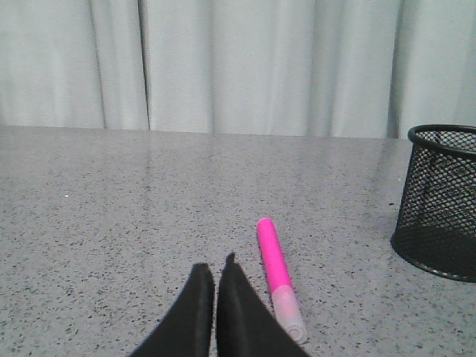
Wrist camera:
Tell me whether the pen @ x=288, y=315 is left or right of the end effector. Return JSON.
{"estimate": "right"}
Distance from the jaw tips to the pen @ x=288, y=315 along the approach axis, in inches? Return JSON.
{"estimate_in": 4}
